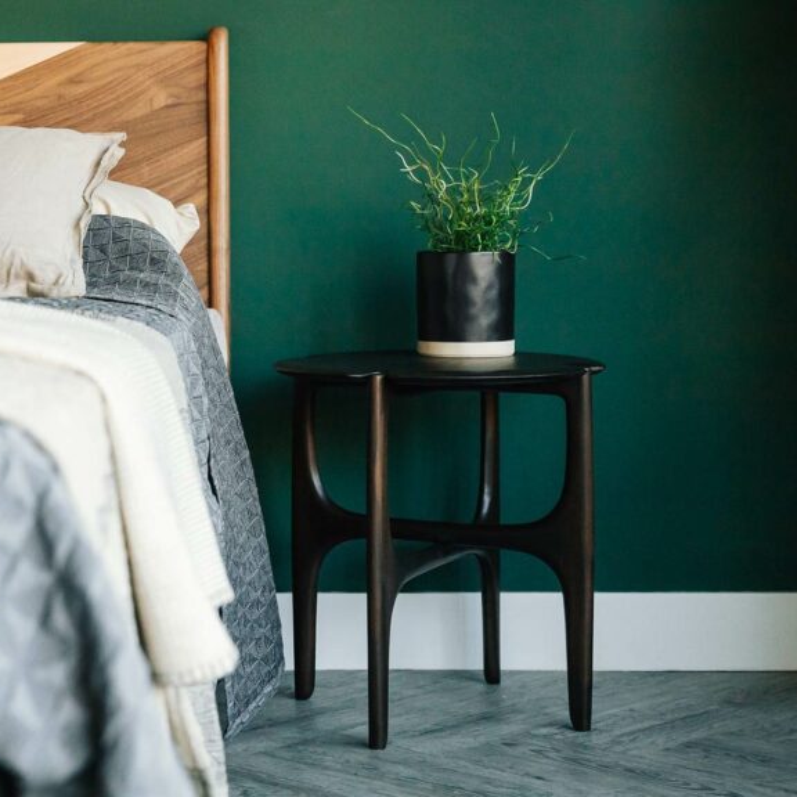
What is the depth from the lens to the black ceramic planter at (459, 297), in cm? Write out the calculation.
Edge pixels: (465, 251), (465, 358)
Real size parallel to the image plane ≈ 18.5 cm
Apparent size = 358 − 251 = 107 px
Focal length ≈ 1330 px
Distance from the camera = focal length × real size / apparent size = 1330 × 18.5 / 107 = 230.0 cm
